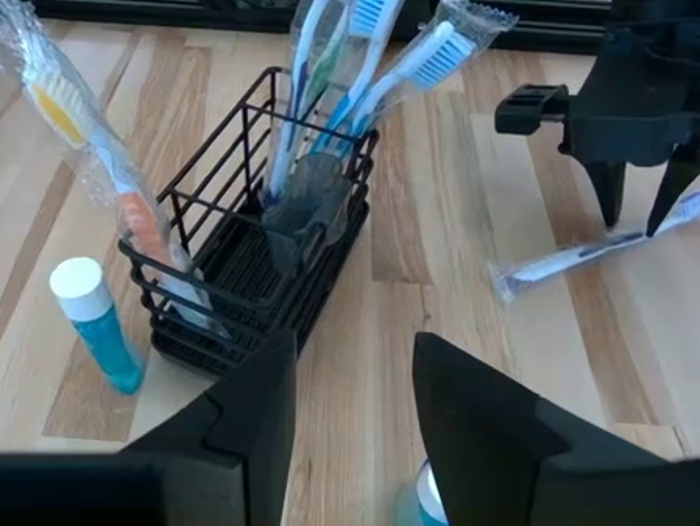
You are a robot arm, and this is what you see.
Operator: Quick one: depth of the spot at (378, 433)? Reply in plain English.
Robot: It's roughly 27.4 centimetres from the lens.
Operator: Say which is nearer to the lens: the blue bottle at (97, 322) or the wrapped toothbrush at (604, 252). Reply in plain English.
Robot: The blue bottle is nearer the lens.
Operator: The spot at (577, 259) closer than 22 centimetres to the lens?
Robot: No.
